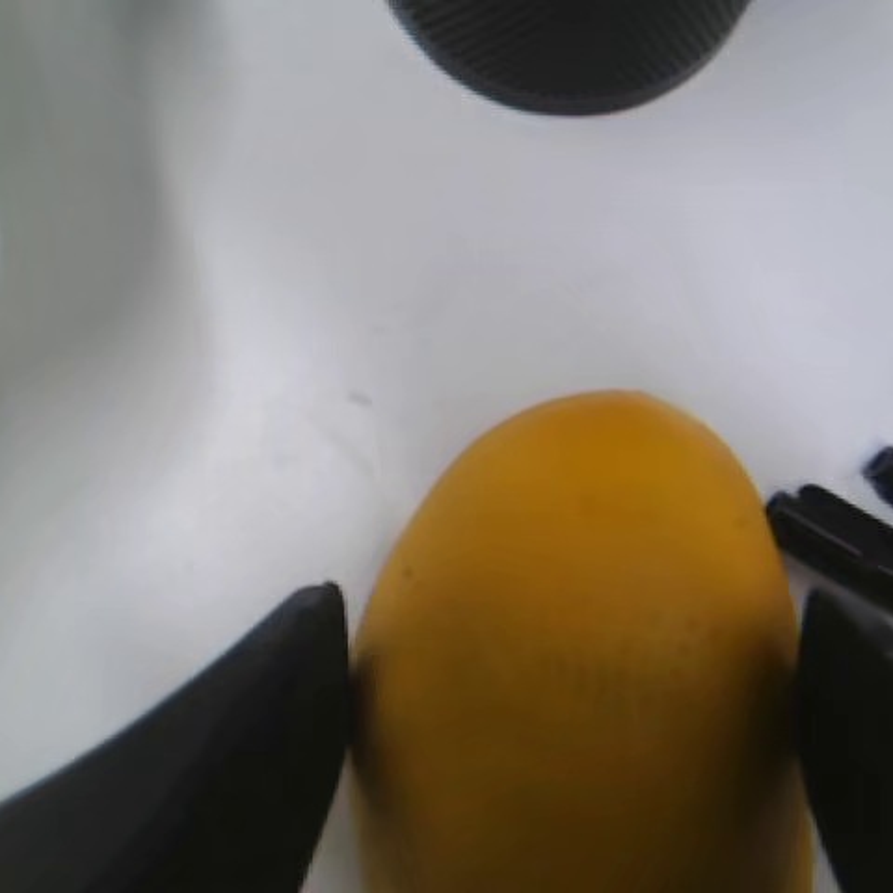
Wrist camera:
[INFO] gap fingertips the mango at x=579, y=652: 1.9 centimeters
